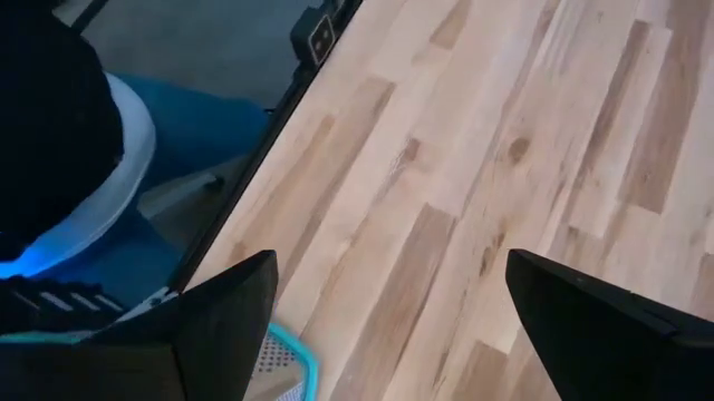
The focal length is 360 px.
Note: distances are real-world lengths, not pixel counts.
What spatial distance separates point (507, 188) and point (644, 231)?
0.139 metres

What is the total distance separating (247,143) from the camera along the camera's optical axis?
1.483ft

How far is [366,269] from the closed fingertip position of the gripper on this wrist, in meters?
0.266

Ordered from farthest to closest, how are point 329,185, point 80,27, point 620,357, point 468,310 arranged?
point 80,27, point 329,185, point 468,310, point 620,357

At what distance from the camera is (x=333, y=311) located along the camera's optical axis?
360mm

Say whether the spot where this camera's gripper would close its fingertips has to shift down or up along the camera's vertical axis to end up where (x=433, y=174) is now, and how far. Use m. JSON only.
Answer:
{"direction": "up", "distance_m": 0.048}

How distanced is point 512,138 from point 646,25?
0.227 meters

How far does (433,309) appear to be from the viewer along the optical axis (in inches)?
13.93

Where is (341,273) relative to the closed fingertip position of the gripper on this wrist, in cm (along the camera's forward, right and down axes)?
(26.2, -3.4, 5.5)

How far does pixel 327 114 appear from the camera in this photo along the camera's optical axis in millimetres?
427

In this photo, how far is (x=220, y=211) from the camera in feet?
1.320

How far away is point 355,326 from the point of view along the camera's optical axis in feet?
1.163

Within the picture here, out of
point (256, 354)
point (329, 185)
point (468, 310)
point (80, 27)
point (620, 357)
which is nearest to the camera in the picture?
point (620, 357)

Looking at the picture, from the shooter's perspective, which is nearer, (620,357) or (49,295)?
(620,357)

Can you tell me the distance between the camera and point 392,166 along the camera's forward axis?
0.401 meters

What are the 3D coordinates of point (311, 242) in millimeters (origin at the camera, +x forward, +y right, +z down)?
(383, -56, 43)

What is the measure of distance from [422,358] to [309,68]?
34.3 centimetres

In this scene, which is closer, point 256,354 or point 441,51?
point 256,354

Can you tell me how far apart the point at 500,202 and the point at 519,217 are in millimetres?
25

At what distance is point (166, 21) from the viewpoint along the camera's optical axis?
1.577 m

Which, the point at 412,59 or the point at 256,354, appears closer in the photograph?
the point at 256,354

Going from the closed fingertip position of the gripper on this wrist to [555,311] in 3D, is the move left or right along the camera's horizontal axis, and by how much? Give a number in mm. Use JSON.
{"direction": "right", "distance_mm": 34}

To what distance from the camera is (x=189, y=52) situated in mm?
1513

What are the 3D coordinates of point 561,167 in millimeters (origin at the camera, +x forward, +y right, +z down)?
(386, 211, -37)

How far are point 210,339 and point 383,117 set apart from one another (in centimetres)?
37.6

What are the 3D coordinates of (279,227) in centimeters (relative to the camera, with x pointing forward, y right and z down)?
(39.0, -9.2, 2.8)

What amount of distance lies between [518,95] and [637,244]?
20.0 cm
